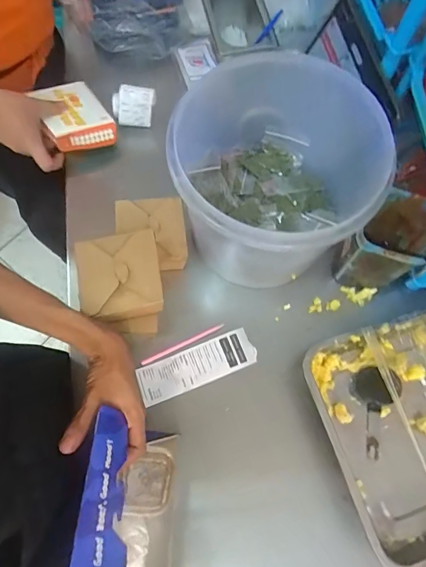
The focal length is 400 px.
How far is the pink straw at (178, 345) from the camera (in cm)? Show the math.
Edge pixels: (140, 365), (223, 325)
True span ≈ 14.0 cm
Apparent span = √((223 - 140)² + (365 - 325)²) = 92 px
Distance from the camera = focal length · true span / apparent span = 400 · 14.0 / 92 = 60.9 cm
